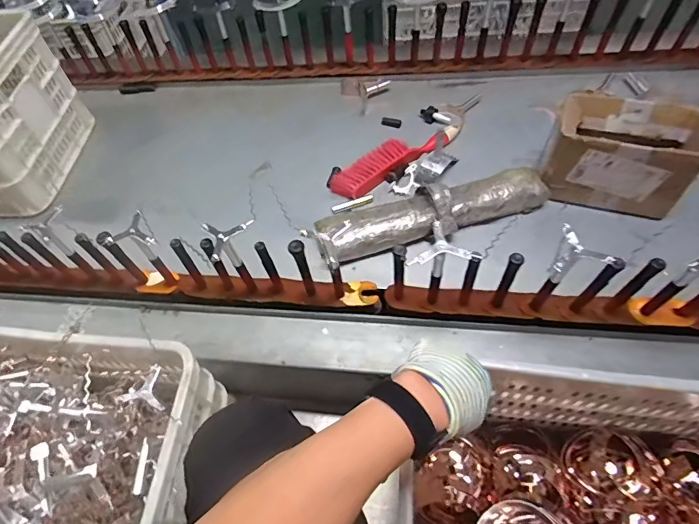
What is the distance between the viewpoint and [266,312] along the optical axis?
74.7 cm

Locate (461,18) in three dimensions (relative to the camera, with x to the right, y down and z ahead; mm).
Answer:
(226, -499, 914)

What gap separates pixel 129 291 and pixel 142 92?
60.9cm

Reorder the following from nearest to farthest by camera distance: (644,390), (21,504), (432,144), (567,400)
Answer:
1. (21,504)
2. (644,390)
3. (567,400)
4. (432,144)

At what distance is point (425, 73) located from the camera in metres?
1.00

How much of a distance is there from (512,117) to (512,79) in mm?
91

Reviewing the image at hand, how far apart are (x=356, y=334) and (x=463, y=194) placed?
12.07 inches

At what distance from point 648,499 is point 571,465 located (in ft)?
0.30

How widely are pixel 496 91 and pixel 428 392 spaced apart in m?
0.77

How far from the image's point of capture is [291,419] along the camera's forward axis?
1.392 feet

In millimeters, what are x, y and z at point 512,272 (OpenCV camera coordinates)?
(221, 14, 619)

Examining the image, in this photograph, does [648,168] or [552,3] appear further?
[552,3]

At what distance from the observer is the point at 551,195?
0.79 meters

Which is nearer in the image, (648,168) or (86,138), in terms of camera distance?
(648,168)

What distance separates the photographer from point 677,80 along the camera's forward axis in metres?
0.86

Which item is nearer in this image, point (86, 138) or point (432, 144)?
point (432, 144)

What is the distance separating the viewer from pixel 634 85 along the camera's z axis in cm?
89.1

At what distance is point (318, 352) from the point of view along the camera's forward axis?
70.9cm

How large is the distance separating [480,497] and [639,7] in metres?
0.88

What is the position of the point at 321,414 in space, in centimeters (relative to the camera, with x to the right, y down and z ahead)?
(-5.4, 28.6, 81.2)

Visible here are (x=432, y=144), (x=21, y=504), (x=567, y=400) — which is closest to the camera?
(x=21, y=504)

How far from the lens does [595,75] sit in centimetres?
90.7

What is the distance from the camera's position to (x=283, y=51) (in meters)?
1.02
